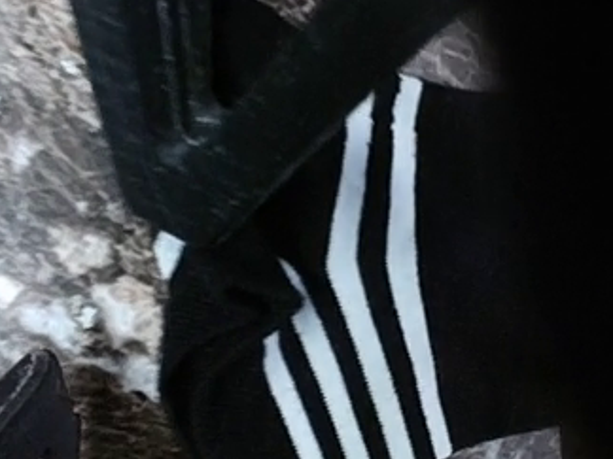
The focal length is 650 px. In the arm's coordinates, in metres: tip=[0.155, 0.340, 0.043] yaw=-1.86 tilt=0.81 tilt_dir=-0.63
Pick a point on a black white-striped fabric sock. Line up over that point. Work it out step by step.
Black white-striped fabric sock: at (347, 340)
Spot straight below the gripper: (257, 337)
Offset right in the image ≈ 0.018 m
Offset up in the image ≈ -0.002 m
Image right, in the arm's axes = (cos(yaw), sin(yaw)) = (cos(-1.86), sin(-1.86)) = (-0.285, -0.958)
Image up, in the arm's axes = (-sin(yaw), cos(yaw)) = (0.958, -0.285)
Move = offset right * image right + offset up * image up = 0.018 * (-0.285, -0.958) + (-0.002) * (0.958, -0.285) = (-0.007, -0.017) m
Goal = tip + move = (0.155, 0.340) + (-0.007, -0.017) = (0.148, 0.323) m
Distance to move = sqrt((-0.007)^2 + (-0.017)^2) = 0.018 m
Lined up before the move (within 0.02 m)? 0.018 < 0.02, so yes
